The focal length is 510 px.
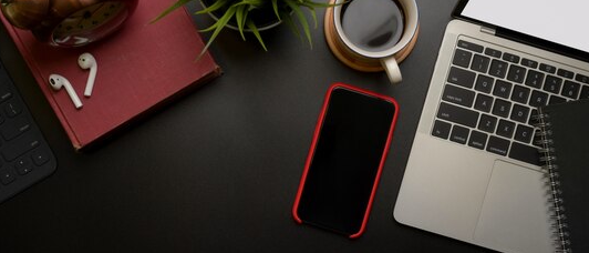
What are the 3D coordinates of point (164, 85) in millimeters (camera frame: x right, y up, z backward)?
(-158, 49, -626)

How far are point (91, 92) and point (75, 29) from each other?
0.26ft

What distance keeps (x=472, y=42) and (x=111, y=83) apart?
450 mm

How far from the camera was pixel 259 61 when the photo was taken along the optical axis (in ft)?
2.18

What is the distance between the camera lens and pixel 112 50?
62 cm

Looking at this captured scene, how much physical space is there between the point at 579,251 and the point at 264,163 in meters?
0.41

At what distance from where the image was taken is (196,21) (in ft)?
2.15

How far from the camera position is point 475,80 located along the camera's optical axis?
0.64 m

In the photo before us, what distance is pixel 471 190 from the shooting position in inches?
25.6

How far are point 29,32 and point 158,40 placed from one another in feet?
0.49

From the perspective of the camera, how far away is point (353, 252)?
2.20 feet

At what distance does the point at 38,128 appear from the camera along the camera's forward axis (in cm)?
66

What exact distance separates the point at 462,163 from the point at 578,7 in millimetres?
228

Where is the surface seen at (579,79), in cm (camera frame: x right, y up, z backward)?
(36, 6, -64)

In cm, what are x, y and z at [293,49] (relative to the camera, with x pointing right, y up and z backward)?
(0, 10, -67)

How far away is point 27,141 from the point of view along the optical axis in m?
0.66

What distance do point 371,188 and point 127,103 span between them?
0.32m

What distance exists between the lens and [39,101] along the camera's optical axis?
0.66m
